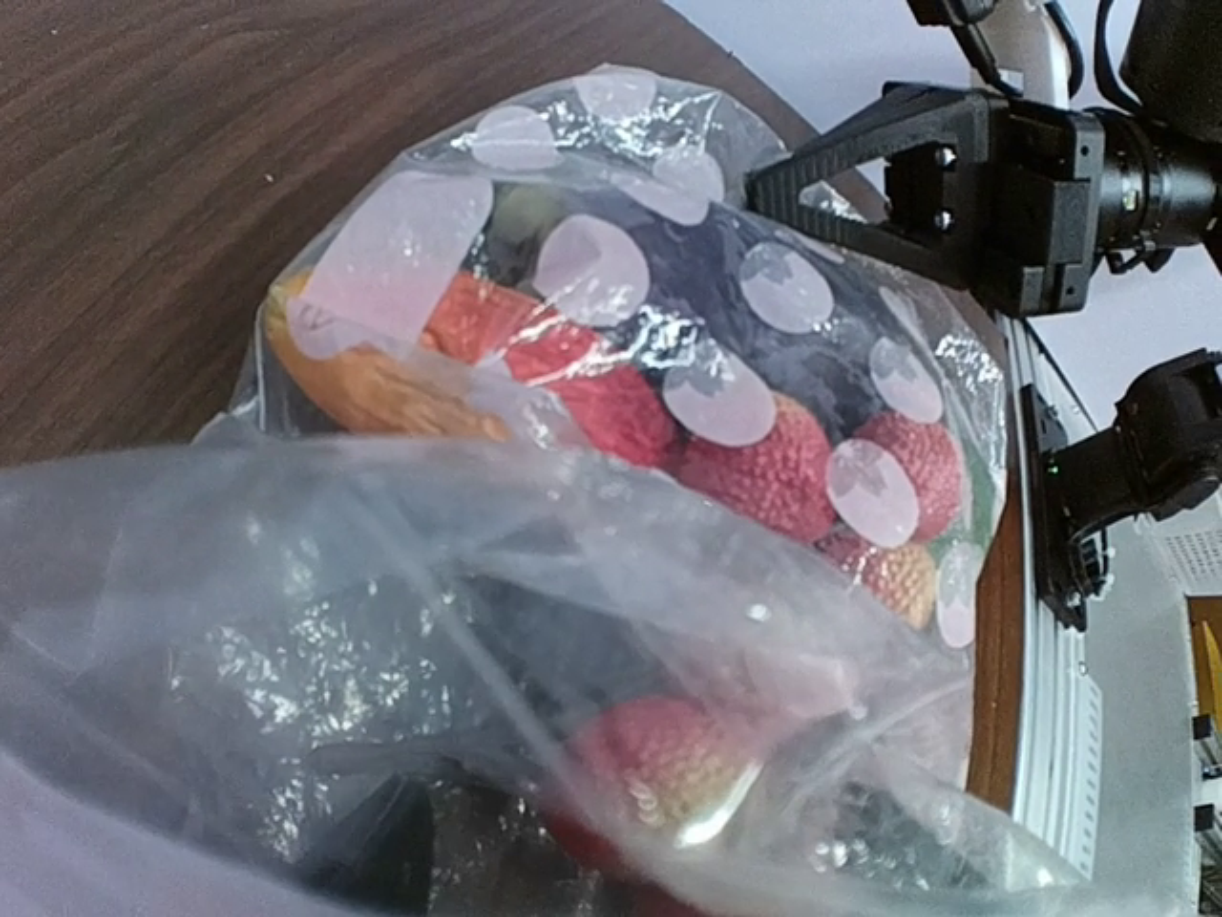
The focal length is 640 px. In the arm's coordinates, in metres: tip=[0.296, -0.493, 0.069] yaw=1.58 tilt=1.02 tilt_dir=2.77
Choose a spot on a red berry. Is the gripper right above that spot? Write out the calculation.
Red berry: pixel (774, 478)
Where the gripper would land: (503, 800)
Gap right in the image ≈ 0.023 m
Gap up in the image ≈ 0.061 m
Image right, in the arm's axes = (cos(yaw), sin(yaw)) = (cos(1.58), sin(1.58)) = (-0.009, 1.000)
Image up, in the arm's axes = (-sin(yaw), cos(yaw)) = (-1.000, -0.009)
Move = gap right · image right + gap up · image up = 0.023 · (-0.009, 1.000) + 0.061 · (-1.000, -0.009) = (-0.061, 0.022) m
Goal = tip + move = (0.296, -0.493) + (-0.061, 0.022) = (0.235, -0.471) m
Distance to move = √((-0.061)² + 0.022²) = 0.065 m
Lined up (within 0.02 m)? 0.065 ≥ 0.02, so no
